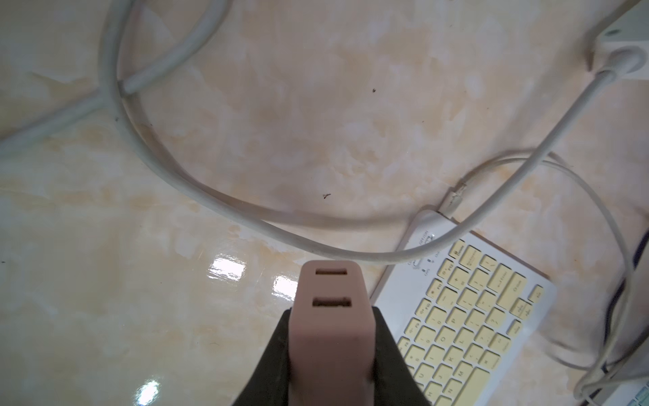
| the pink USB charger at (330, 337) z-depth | 6.3 cm |
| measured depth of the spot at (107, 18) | 11.7 cm |
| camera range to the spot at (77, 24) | 11.5 cm |
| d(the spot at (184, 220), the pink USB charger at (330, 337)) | 12.1 cm |
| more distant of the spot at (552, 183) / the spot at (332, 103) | the spot at (552, 183) |
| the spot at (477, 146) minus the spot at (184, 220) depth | 2.2 cm |
